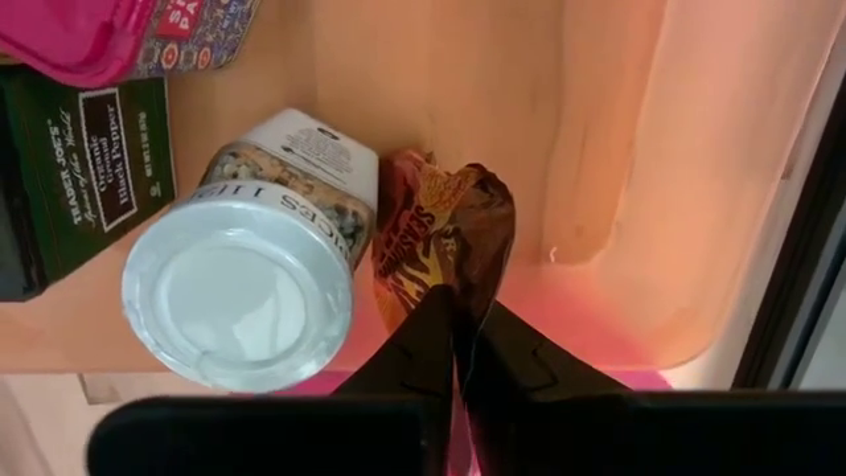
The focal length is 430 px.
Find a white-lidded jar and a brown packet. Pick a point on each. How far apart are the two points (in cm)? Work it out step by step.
White-lidded jar: pixel (242, 263), depth: about 8.3 cm
Brown packet: pixel (444, 216), depth: about 11.1 cm
Offset in the image plane: about 4.2 cm
Depth offset = 11.1 - 8.3 = 2.8 cm
Total distance = sqrt(offset in the image plane^2 + depth offset^2) = sqrt(4.2^2 + 2.8^2) = 5.0 cm
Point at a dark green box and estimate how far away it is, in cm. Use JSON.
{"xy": [86, 164], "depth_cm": 12.3}
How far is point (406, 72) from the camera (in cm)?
17.3
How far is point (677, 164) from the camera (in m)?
0.20
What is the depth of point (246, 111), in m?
0.17
